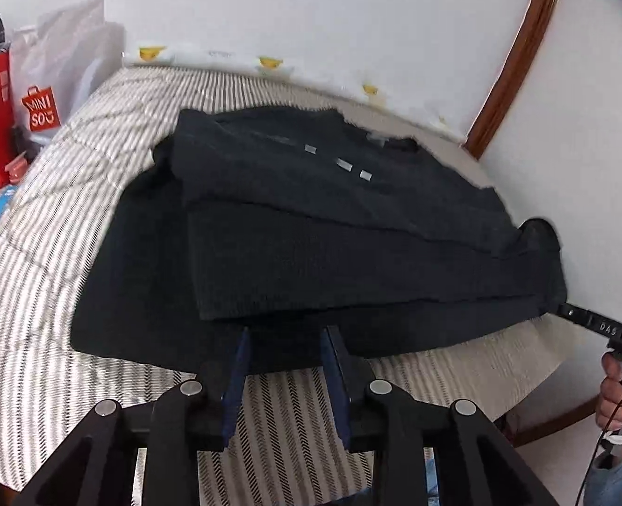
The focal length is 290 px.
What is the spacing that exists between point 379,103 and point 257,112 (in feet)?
1.276

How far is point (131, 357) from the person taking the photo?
0.118m

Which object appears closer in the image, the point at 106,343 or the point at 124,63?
the point at 106,343

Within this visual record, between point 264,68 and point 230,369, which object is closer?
point 230,369

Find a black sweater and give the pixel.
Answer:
(313,225)

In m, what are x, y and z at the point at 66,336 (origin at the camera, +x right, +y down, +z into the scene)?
(-0.133, 0.046, 0.111)

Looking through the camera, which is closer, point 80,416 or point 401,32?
point 80,416

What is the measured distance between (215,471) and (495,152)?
998 millimetres

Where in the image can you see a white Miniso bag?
(51, 85)

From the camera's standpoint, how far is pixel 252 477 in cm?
10.6

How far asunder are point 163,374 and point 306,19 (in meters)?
0.657

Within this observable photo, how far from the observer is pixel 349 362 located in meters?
0.090

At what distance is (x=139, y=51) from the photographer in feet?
1.246

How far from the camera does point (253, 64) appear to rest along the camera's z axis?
471 millimetres

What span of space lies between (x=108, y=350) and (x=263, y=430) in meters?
0.090

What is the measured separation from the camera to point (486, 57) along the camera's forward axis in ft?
1.911

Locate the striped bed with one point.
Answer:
(28, 309)

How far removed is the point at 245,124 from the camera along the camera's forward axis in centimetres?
30.8

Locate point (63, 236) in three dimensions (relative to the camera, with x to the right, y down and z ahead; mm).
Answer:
(-172, -13, 147)

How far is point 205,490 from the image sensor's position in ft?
0.305
